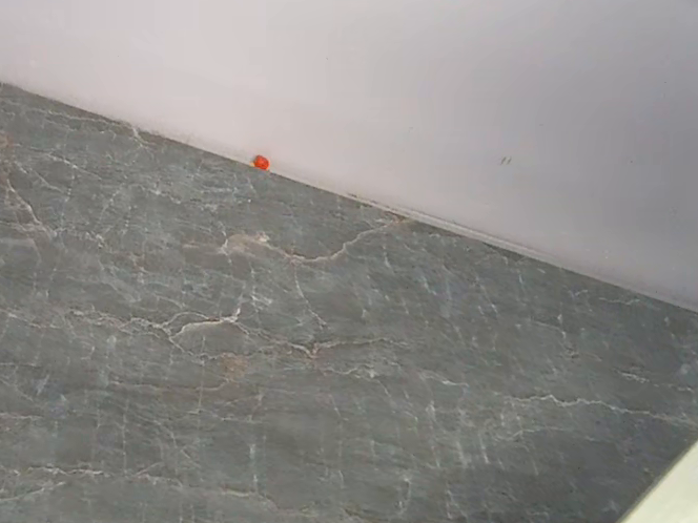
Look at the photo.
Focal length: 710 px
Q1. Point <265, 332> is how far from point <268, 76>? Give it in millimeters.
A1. Just about 164 mm.

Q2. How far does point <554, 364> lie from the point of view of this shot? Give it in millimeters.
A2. I'd say 446 mm.

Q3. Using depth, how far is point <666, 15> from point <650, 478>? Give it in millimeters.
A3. They're about 233 mm apart.

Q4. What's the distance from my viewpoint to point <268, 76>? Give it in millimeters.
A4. 462 mm from the camera.

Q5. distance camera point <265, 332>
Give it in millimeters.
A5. I'd estimate 392 mm.

